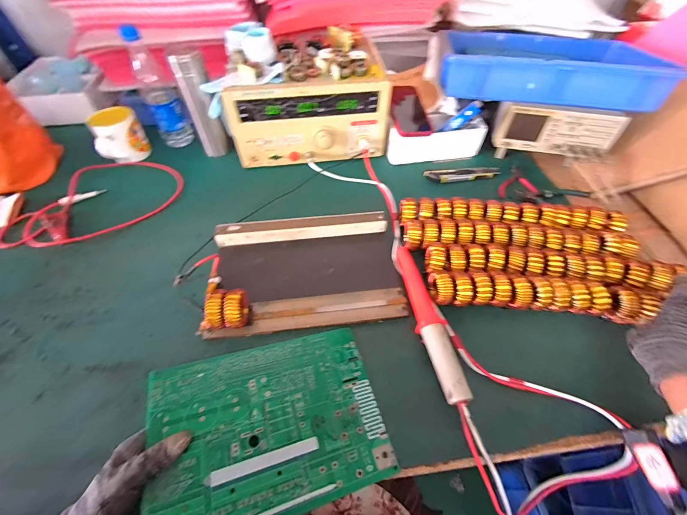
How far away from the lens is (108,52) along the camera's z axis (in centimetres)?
70.2

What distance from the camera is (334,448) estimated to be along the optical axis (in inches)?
13.08

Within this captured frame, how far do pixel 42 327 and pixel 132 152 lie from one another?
15.68 inches

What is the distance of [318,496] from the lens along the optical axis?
30.5 cm

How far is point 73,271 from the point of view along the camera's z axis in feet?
1.529

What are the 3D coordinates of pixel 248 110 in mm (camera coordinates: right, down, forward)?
(-179, -277, 551)

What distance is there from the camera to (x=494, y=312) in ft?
1.505

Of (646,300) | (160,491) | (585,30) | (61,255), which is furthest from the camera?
(585,30)

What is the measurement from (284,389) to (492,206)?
452mm

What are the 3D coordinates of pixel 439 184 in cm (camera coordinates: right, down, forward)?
(20.9, -15.9, 63.4)

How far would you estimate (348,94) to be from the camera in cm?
56.0

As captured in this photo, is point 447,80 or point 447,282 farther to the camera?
point 447,80

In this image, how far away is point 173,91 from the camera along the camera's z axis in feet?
2.203

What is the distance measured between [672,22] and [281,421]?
1.165 m

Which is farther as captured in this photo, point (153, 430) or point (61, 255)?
point (61, 255)

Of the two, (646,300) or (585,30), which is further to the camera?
(585,30)

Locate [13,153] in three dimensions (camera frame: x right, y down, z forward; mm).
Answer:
(-626, -198, 556)

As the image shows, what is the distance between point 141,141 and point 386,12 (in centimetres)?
62.5

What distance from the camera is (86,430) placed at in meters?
0.347

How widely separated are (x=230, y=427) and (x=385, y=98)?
60.1 centimetres

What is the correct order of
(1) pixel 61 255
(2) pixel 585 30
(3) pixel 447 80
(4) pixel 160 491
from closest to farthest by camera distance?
(4) pixel 160 491 → (1) pixel 61 255 → (3) pixel 447 80 → (2) pixel 585 30

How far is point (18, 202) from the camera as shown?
0.551 meters

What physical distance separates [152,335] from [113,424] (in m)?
0.114
